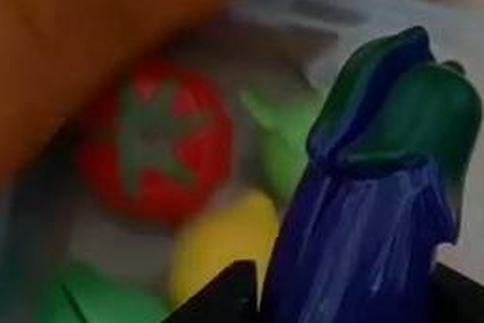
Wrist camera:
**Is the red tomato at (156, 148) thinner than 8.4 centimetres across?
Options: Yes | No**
Yes

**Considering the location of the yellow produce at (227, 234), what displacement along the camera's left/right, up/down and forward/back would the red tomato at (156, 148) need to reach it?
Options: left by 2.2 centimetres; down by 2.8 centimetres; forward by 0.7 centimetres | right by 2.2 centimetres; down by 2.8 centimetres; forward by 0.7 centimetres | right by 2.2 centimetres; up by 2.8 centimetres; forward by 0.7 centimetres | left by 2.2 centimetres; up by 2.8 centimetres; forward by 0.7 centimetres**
right by 2.2 centimetres; down by 2.8 centimetres; forward by 0.7 centimetres

